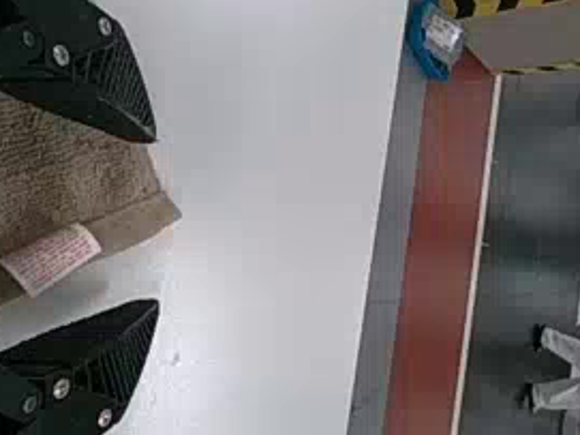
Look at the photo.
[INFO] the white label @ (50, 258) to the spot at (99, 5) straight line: 4 inches
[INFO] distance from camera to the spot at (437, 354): 95 inches
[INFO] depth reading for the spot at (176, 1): 9 inches
